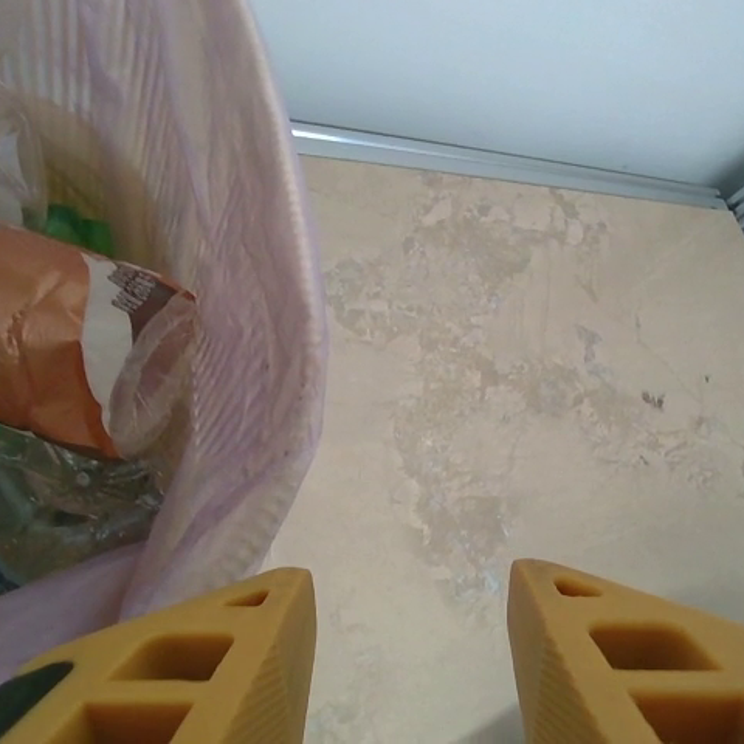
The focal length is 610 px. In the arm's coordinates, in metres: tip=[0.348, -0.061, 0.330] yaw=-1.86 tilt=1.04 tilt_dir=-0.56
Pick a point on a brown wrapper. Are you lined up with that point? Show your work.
Brown wrapper: pixel (36, 341)
Going straight down, the gripper lands at: (174, 678)
Gap right in the picture: about -0.074 m
Gap up in the picture: about 0.065 m
Picture right, in the arm's axes = (cos(yaw), sin(yaw)) = (cos(-1.86), sin(-1.86)) = (-0.285, -0.958)
Picture up, in the arm's axes = (-sin(yaw), cos(yaw)) = (0.958, -0.285)
Move = gap right * picture right + gap up * picture up = -0.074 * (-0.285, -0.958) + 0.065 * (0.958, -0.285) = (0.083, 0.052) m
Target = tip + move = (0.348, -0.061) + (0.083, 0.052) = (0.431, -0.009) m
Distance to move = sqrt(0.083^2 + 0.052^2) = 0.098 m
Lined up (within 0.02 m)? 0.098 >= 0.02, so no
